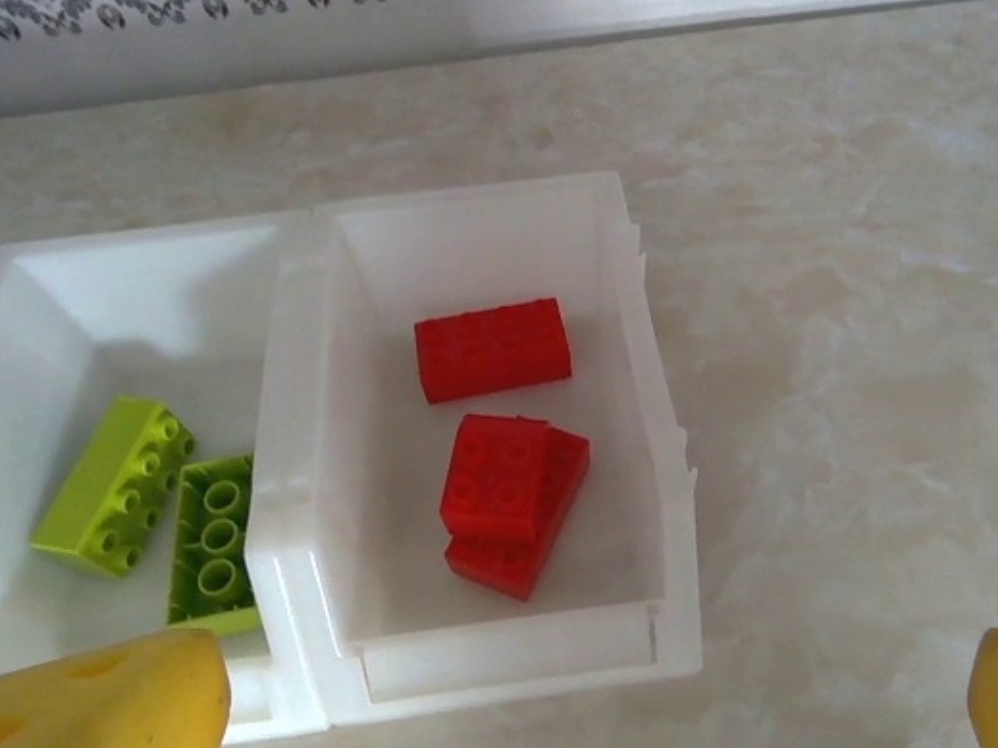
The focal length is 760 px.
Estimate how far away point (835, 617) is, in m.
0.28
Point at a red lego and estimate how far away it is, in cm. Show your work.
Pixel: (507, 346)
Edge pixels: (419, 364), (565, 336)
Size in the image = sqrt((565 - 419)**2 + (364 - 336)**2) = 149 px
Real size ~ 6.2 cm
Distance from the camera = focal length * real size / size in the image = 760 * 6.2 / 149 = 31.6 cm
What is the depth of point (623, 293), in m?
0.27
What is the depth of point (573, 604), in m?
0.28
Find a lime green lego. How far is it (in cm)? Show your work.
Pixel: (108, 504)
Edge pixels: (75, 565), (167, 408)
Size in the image = sqrt((167 - 75)**2 + (565 - 408)**2) = 182 px
Real size ~ 6.5 cm
Distance from the camera = focal length * real size / size in the image = 760 * 6.5 / 182 = 27.1 cm
